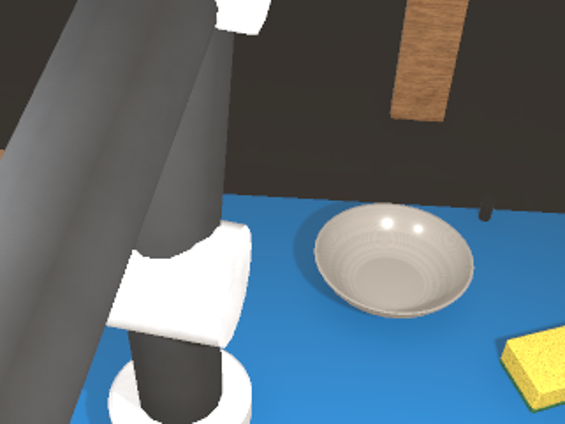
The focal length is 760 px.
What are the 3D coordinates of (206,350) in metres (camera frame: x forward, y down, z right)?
(0.633, 0.115, -0.062)

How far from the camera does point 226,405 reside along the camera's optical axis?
69.7 centimetres

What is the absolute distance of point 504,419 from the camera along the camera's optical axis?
73.0 cm

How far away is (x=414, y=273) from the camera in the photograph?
34.67 inches

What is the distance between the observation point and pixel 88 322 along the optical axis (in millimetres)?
372

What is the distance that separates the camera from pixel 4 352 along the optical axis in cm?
34.1

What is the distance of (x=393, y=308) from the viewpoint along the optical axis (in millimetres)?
836

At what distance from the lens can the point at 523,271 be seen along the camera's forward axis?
89.4cm

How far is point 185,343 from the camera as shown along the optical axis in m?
0.610

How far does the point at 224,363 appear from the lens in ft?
2.411
